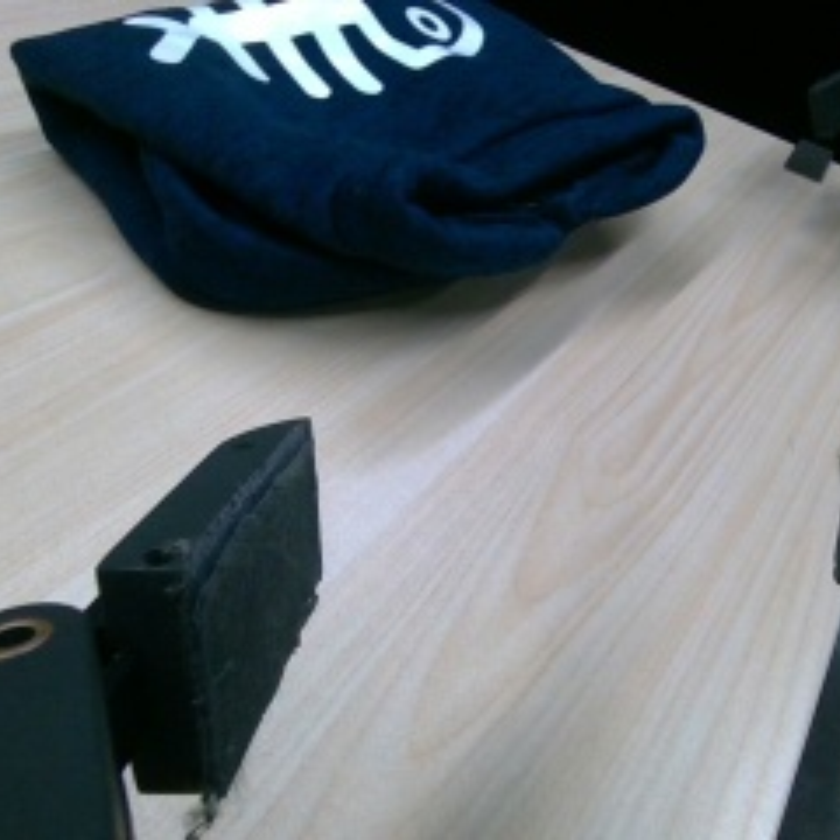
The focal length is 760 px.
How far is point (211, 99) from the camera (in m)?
0.22
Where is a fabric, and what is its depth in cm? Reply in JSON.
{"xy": [337, 148], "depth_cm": 21.9}
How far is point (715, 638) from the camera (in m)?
0.18
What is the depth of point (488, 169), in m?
0.25
